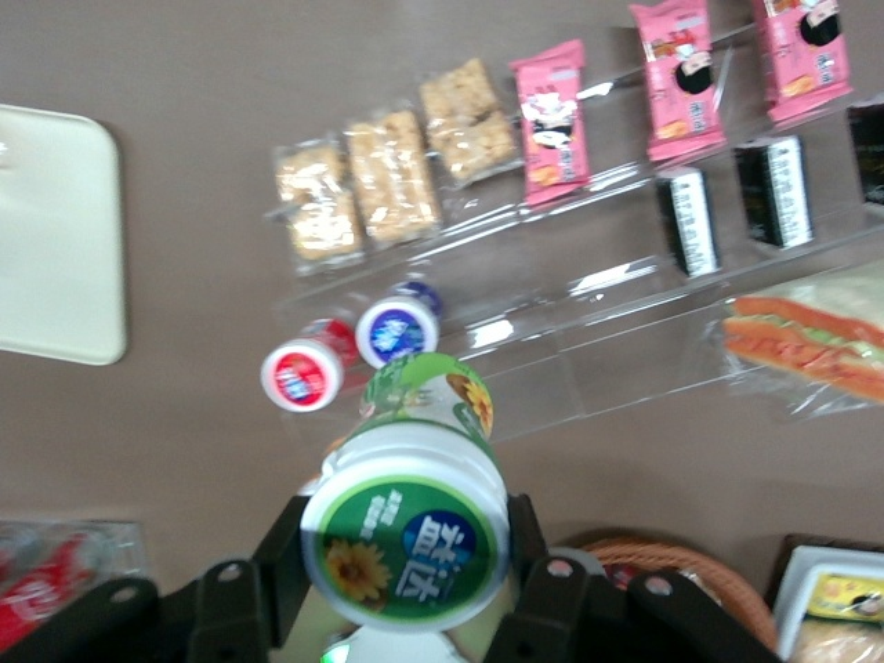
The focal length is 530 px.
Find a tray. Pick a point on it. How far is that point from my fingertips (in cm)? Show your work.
Where the fingertips would meet: at (414, 515), depth ≈ 15.5 cm
Tray: at (62, 249), depth ≈ 57.3 cm
Forward = object depth - fingertip depth = 57.3 - 15.5 = 41.8 cm
Right of the fingertips ≈ -40.9 cm
Down from the fingertips ≈ -14.4 cm
Total distance = √(forward² + right² + down²) = √(41.8² + (-40.9)² + (-14.4)²) = 60.2 cm
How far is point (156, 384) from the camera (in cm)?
61.1
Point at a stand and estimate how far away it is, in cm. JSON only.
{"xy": [594, 333], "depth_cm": 54.4}
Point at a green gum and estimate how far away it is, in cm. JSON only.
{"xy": [409, 518], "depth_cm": 13.2}
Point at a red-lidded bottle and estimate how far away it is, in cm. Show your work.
Pixel: (300, 377)
Edges: (294, 340), (333, 397)
Size in pixels = √((333 - 294)² + (397 - 340)²) = 69 px
True size ≈ 5.2 cm
Distance from the camera = focal length × true size / size in pixels = 530 × 5.2 / 69 = 39.9 cm
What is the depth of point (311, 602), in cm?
68.1
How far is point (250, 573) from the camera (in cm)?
10.5
